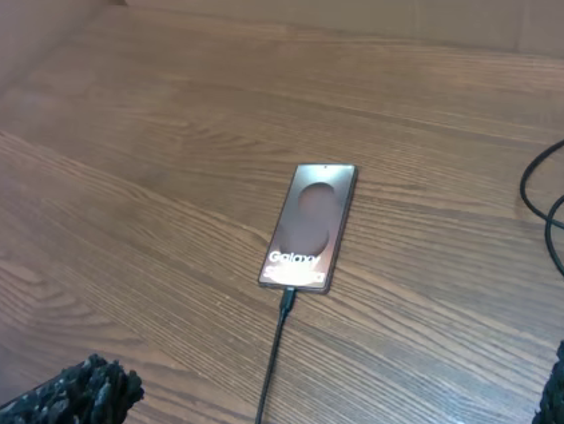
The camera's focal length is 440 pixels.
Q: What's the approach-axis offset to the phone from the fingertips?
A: 0.330 m.
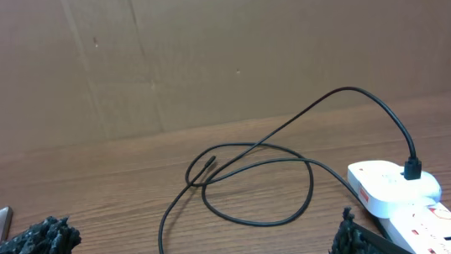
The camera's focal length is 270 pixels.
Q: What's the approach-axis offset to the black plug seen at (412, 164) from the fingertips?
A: 0.171 m.
